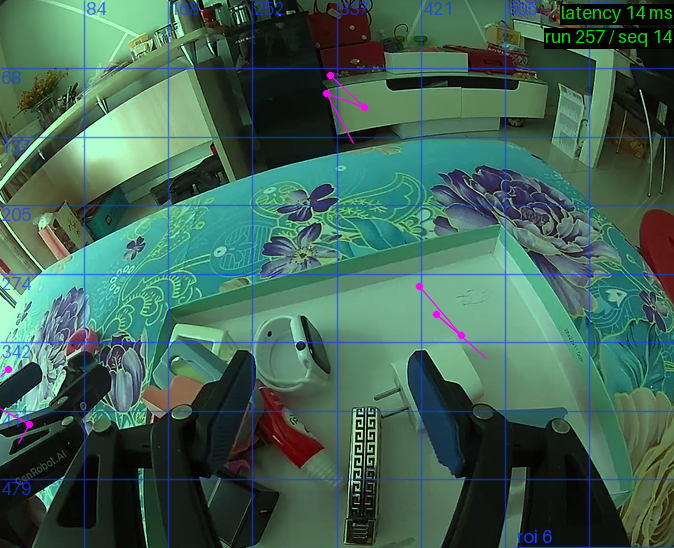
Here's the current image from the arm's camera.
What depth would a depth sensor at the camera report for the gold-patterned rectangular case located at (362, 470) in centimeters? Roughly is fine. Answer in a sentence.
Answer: It's about 12 cm away.
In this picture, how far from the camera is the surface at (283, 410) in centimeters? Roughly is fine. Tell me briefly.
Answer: 15 cm or so.
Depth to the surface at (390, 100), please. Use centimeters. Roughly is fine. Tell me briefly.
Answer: 109 cm from the camera.
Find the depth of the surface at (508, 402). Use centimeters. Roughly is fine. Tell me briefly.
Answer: 14 cm or so.
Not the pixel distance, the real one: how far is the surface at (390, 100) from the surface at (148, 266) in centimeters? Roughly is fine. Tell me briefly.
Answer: Roughly 120 cm in a straight line.
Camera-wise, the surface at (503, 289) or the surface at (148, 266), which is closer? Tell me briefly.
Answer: Should be the surface at (503, 289).
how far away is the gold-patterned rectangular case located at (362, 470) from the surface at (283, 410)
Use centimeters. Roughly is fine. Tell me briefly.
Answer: Around 6 cm, point to point.
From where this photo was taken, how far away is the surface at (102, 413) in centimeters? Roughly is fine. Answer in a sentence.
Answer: It's roughly 18 cm from the lens.
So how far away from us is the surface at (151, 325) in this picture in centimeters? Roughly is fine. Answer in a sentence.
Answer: It's roughly 24 cm from the lens.
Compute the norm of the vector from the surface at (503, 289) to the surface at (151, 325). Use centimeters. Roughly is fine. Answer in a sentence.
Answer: The distance is about 32 cm.
